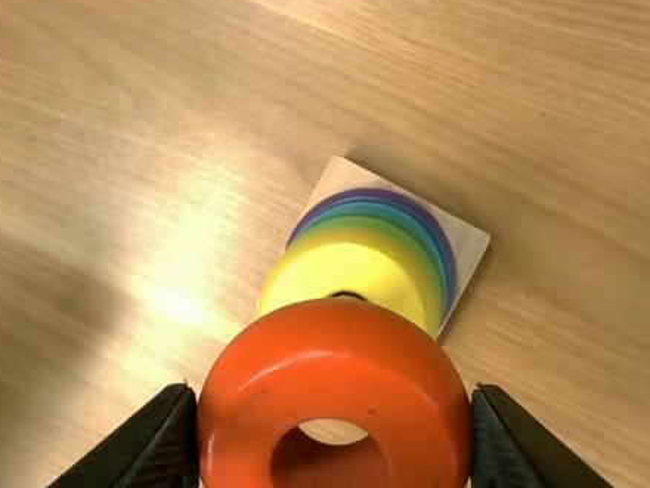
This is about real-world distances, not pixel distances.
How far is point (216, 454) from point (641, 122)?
10.25 inches

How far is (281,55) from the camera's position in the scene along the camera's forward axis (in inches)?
11.31

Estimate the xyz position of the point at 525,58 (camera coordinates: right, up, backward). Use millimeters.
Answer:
(97, 90, -271)

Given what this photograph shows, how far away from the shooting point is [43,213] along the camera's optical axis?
1.024 ft

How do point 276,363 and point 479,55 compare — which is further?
point 479,55

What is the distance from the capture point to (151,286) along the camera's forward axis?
30.7 centimetres

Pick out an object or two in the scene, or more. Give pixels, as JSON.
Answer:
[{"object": "stacked rings", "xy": [352, 259]}]

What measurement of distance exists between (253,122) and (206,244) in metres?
0.068

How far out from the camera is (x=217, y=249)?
0.985 ft

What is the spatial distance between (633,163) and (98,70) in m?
0.276

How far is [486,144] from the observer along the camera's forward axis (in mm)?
277

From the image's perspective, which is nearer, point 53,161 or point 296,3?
point 296,3

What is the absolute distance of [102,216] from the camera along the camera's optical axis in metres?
0.307

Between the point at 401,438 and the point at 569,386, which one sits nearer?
the point at 401,438

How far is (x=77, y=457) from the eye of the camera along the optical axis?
0.228ft

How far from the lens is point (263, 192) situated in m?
0.294

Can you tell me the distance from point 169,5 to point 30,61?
84 millimetres

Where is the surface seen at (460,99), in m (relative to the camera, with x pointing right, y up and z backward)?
(0.066, 0.071, -0.277)
